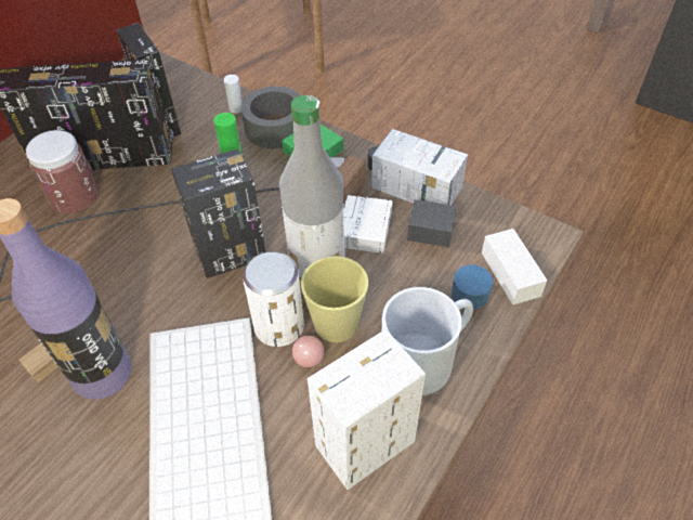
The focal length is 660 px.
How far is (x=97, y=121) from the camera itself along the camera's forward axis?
100.8 cm

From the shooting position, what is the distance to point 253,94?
112.3 centimetres

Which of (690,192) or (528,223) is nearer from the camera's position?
(528,223)

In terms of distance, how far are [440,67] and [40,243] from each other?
6.189 feet

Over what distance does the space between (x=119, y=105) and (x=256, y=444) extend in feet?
1.796

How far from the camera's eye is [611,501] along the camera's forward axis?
1.367 m

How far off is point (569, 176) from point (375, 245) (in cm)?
120.7

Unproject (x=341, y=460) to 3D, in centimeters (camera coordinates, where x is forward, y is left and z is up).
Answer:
(70.2, 0.5, -21.2)

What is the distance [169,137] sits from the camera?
109.4 cm

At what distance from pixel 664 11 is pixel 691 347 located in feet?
4.982

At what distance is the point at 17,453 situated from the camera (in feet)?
2.562

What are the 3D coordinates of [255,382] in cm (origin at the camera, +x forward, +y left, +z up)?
(81.9, 11.3, -15.2)

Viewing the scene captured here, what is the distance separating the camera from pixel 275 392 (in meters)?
0.826

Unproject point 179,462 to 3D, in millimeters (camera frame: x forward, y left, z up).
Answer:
(754, 190, -229)

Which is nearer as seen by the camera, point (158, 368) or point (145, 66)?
point (158, 368)

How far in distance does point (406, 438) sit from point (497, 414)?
0.798m

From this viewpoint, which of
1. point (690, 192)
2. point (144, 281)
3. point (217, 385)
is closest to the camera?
point (217, 385)

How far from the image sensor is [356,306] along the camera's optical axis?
804 millimetres

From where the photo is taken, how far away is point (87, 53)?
3.943ft

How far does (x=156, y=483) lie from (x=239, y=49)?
1944 mm

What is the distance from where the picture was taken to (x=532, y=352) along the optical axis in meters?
1.590

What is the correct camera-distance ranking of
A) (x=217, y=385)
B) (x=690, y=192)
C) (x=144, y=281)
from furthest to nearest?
(x=690, y=192) → (x=144, y=281) → (x=217, y=385)
